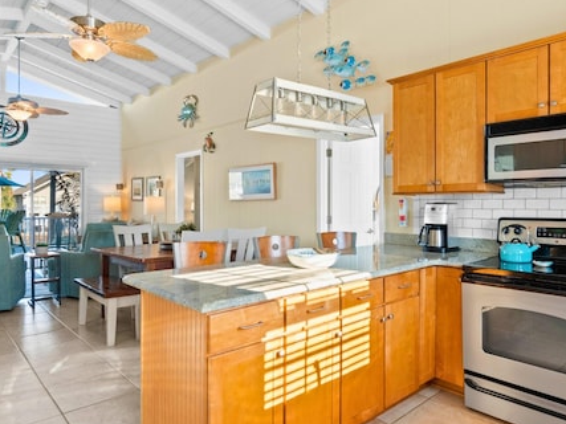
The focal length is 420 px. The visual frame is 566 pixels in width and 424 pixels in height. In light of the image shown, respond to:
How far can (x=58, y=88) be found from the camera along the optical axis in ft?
28.5

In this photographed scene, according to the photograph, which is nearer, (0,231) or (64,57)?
(0,231)

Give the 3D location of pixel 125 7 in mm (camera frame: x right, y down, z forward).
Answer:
(-1947, -2543, 5309)

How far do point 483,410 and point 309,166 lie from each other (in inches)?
118

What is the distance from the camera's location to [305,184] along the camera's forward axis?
4.80 metres

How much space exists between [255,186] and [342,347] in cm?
360

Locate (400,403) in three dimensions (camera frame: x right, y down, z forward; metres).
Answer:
(0.76, 1.22, 2.65)

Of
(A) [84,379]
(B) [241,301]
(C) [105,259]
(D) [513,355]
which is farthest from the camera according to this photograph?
(C) [105,259]

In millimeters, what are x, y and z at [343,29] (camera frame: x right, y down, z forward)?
(626, -1851, 4238)

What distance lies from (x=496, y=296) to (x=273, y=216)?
3261mm

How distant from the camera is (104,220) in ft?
29.0

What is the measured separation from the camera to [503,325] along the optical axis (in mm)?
2346

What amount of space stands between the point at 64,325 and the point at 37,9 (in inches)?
118

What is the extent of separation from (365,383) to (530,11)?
279cm

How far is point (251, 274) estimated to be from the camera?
217cm

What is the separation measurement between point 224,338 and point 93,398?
176 centimetres

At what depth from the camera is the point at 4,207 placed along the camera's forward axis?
26.7 ft

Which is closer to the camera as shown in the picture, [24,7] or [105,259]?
[105,259]

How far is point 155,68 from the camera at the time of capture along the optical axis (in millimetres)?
7033

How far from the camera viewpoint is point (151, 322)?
1974 mm

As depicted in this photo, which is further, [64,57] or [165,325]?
[64,57]

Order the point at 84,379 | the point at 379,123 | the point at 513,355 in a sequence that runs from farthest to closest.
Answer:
the point at 379,123, the point at 84,379, the point at 513,355

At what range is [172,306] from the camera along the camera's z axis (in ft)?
5.92
